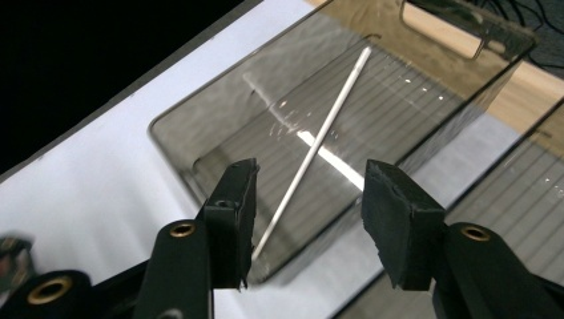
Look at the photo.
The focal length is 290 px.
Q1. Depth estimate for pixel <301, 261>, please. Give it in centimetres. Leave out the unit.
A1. 20.5

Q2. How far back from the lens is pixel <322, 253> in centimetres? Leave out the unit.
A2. 23.7

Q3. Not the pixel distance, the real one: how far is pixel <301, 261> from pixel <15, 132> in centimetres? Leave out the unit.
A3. 152.0

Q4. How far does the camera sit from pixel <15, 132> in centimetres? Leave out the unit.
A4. 120.4

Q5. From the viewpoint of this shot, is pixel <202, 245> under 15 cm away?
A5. Yes.

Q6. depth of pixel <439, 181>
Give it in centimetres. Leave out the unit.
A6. 24.6

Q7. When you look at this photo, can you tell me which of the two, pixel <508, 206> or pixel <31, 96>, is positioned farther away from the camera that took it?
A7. pixel <31, 96>

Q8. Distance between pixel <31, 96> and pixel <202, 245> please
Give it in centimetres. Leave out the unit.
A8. 147.5

